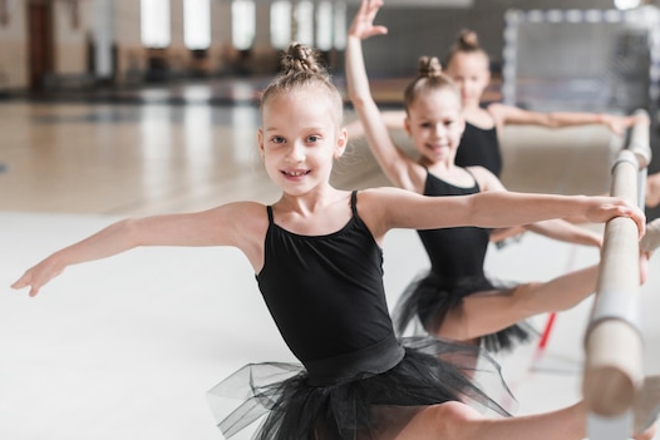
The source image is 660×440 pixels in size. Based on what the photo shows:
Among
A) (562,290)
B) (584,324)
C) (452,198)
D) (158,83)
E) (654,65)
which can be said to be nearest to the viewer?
(452,198)

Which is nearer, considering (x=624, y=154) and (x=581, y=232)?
(x=624, y=154)

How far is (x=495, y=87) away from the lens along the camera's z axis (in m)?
19.9

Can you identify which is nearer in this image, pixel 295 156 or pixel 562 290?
pixel 295 156

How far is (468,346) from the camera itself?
202cm

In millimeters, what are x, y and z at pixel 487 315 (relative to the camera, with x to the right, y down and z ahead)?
(390, 236, 2569)

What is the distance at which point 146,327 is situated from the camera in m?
3.49

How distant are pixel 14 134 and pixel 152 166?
133 inches

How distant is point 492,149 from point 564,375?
0.74 metres

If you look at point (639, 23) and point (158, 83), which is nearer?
point (639, 23)

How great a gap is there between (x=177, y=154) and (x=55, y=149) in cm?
122

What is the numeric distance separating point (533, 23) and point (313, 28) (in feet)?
16.0

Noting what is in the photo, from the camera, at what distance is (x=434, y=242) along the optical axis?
2657mm

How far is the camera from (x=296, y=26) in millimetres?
18306

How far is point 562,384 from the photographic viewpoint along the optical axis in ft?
9.65

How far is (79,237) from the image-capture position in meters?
5.12

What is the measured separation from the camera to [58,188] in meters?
7.02

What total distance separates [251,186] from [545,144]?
13.2ft

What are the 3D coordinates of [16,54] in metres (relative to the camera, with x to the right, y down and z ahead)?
(-5.59, -2.95, 18.50)

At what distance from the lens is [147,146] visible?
996 centimetres

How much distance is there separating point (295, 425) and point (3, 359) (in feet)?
5.42

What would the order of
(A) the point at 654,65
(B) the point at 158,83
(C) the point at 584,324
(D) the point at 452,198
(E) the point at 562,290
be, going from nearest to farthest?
(D) the point at 452,198, (E) the point at 562,290, (C) the point at 584,324, (A) the point at 654,65, (B) the point at 158,83

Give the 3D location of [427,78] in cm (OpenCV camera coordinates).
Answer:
(24, -35, 254)
